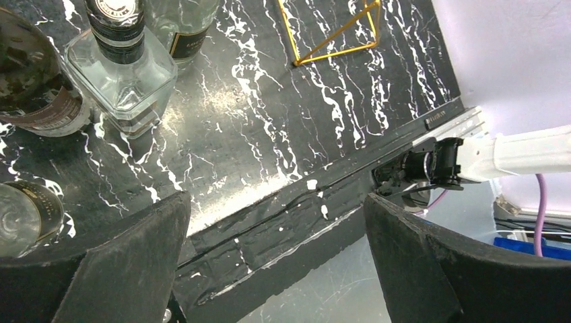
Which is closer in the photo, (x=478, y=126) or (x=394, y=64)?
(x=394, y=64)

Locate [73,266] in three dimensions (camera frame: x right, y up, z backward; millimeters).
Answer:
(-46, -23, -64)

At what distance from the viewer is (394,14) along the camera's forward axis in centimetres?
62.4

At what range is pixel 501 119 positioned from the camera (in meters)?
0.699

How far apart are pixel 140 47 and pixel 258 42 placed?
33.1 cm

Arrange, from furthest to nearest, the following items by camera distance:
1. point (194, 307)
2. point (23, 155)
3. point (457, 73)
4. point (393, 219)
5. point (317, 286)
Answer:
point (457, 73) → point (317, 286) → point (194, 307) → point (23, 155) → point (393, 219)

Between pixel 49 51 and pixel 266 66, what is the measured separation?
0.323 m

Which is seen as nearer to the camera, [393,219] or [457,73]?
[393,219]

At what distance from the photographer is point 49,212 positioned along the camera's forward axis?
0.971 ft

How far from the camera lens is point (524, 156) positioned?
1.314ft

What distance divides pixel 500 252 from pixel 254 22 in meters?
0.496

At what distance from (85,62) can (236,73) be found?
10.88 inches

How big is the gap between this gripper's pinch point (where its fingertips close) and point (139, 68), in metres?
0.146

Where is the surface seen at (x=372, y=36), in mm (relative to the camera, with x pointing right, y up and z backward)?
(190, 264, -594)

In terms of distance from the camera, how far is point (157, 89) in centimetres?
23.8

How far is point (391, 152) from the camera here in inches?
23.92

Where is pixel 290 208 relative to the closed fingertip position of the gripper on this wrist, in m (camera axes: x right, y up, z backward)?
(0.020, -0.059, -0.352)

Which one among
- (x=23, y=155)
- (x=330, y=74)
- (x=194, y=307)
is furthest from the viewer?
(x=330, y=74)

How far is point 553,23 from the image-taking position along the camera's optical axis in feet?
1.794

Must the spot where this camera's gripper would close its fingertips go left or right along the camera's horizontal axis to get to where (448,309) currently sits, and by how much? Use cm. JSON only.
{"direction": "right", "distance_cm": 4.7}

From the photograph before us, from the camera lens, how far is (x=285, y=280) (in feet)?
1.591

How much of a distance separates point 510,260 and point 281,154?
0.437 meters

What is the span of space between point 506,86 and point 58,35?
847mm

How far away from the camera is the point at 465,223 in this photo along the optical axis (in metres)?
0.692

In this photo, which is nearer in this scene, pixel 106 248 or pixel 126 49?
pixel 106 248

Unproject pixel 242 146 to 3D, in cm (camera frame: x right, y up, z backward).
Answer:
(-6.0, 2.9, -46.7)

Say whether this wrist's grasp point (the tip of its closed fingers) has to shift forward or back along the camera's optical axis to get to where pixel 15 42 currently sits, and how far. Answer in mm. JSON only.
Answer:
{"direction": "forward", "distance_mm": 43}
